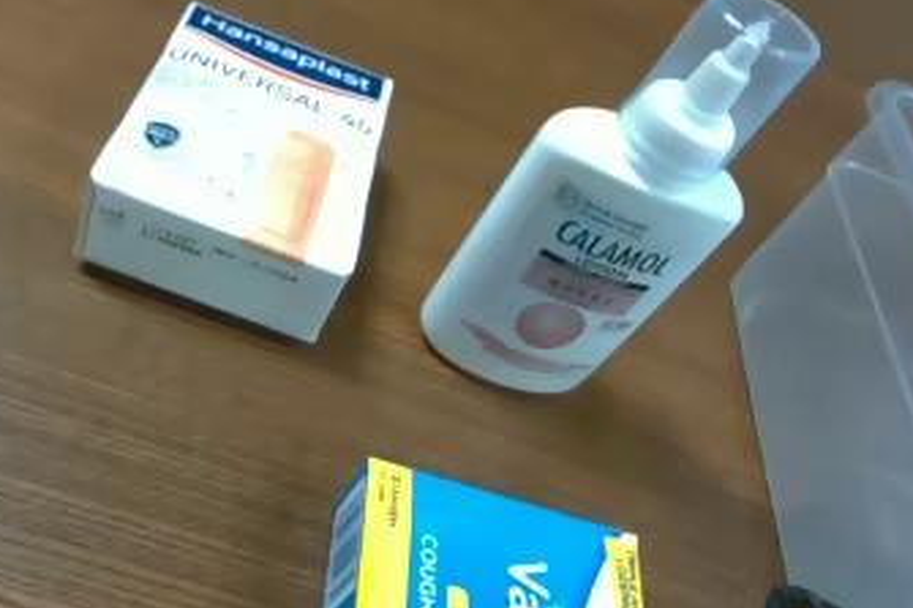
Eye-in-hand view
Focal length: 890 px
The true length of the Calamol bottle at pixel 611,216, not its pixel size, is 140 millimeters.
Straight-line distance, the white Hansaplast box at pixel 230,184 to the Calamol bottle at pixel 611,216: 109 millimeters.
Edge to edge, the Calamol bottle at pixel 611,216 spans 59 millimeters.
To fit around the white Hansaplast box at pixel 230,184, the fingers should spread 78 millimeters.
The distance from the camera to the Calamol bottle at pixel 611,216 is 239 millimeters.
